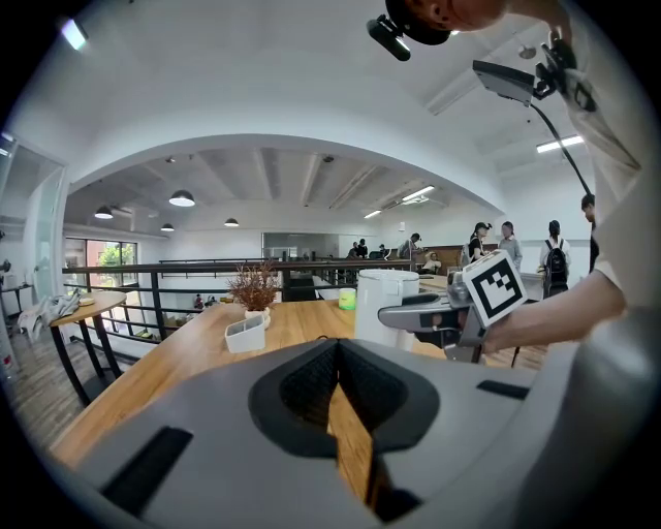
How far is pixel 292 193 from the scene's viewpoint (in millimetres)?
5371

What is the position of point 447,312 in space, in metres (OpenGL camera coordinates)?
(0.148, -0.062, -0.168)

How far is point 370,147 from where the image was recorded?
4.609 feet

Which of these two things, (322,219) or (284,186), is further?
(322,219)

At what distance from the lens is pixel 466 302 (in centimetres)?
15.2

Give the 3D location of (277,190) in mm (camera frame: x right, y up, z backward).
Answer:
(-1954, 2618, -5106)

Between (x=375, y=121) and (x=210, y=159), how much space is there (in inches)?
148.16

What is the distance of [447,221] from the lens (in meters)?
4.291

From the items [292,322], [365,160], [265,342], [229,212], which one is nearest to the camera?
[265,342]

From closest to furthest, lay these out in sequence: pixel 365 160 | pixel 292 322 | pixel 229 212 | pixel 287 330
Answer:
pixel 287 330
pixel 292 322
pixel 365 160
pixel 229 212

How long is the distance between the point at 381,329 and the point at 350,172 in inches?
187.43

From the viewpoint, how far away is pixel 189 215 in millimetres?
4415

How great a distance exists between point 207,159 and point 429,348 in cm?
483.6

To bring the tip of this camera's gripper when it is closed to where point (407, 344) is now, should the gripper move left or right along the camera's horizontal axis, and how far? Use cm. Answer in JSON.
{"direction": "right", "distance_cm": 11.9}

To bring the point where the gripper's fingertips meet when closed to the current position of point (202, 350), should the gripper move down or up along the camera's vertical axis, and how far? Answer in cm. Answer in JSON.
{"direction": "down", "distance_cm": 21.4}

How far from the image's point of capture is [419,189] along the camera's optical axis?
3915 mm

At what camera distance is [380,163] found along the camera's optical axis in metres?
1.619

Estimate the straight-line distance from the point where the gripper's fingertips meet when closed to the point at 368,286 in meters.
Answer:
0.143

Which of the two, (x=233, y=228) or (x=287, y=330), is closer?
(x=287, y=330)

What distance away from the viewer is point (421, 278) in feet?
6.514

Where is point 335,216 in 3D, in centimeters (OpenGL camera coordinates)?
(11.6, 183.2, -586.9)

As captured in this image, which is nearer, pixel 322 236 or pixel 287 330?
pixel 287 330

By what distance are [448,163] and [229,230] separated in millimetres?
6305

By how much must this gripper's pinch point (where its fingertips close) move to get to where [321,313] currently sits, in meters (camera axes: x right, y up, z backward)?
(-0.060, -0.196, -0.649)

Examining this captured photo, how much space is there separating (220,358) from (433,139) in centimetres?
307.2

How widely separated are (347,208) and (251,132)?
4900 mm

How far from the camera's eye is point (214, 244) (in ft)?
15.824
